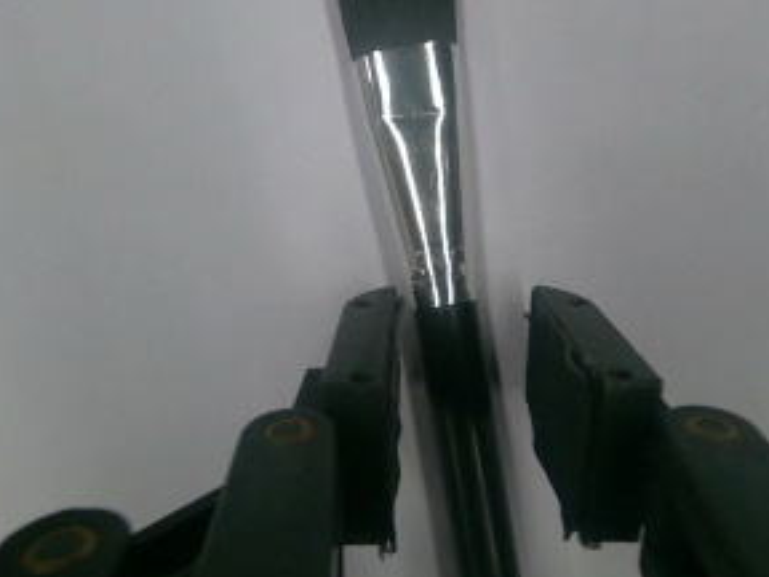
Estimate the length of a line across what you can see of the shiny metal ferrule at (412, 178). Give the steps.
Real size ~ 4.0 cm
Edge pixels: (403, 48), (422, 306)
Size in pixels = sqrt((422 - 403)**2 + (306 - 48)**2) = 259 px
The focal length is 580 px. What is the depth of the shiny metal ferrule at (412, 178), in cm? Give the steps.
Distance from the camera = focal length * real size / size in pixels = 580 * 4.0 / 259 = 9.0 cm
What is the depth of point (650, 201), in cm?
11.1
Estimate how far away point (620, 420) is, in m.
0.068
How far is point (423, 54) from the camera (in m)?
0.089
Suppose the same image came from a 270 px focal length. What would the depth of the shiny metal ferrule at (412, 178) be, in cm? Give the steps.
Distance from the camera = focal length * real size / size in pixels = 270 * 4.0 / 259 = 4.2 cm
